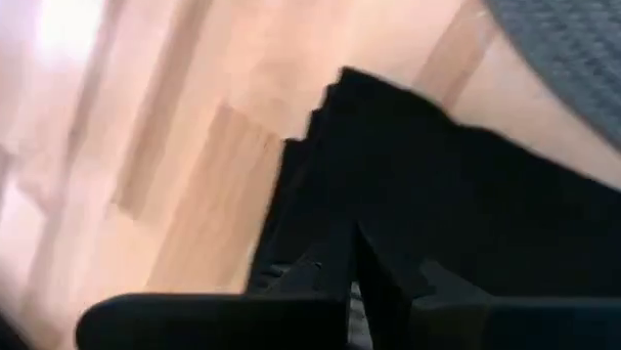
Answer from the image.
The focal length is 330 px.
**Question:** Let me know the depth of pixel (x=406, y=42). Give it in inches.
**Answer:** Around 4.6 inches.

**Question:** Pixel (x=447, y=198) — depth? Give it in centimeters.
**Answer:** 11.5 centimeters from the camera.

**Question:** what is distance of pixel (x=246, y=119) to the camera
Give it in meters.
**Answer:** Around 0.145 meters.

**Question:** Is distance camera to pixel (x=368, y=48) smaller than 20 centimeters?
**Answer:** Yes

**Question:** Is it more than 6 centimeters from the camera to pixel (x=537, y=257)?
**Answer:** Yes

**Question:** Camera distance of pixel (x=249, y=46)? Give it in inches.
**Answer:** About 5.6 inches.

